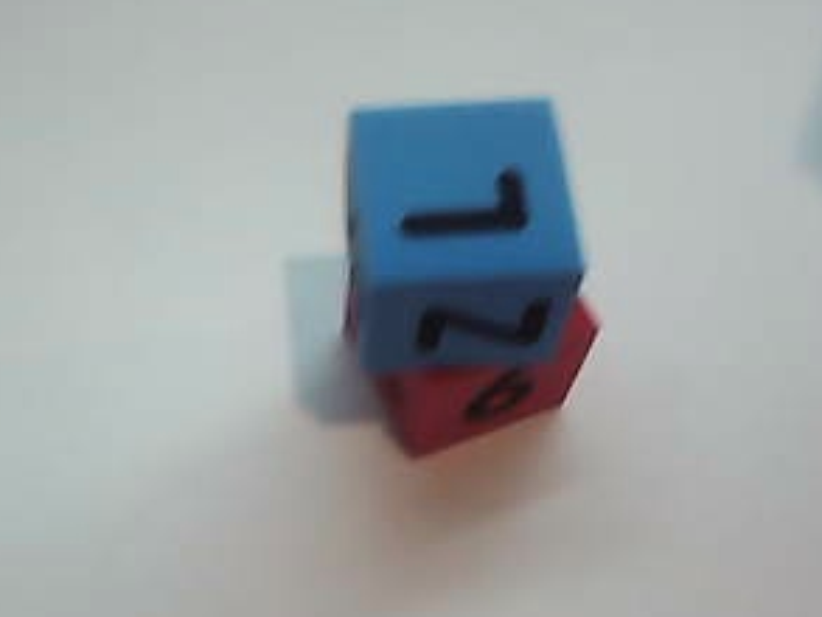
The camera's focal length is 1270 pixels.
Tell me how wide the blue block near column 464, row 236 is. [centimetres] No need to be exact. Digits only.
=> 5
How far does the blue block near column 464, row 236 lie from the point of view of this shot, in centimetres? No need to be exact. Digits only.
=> 29
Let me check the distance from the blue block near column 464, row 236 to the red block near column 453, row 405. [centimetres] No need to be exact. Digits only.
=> 7
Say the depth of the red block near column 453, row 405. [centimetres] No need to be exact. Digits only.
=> 35
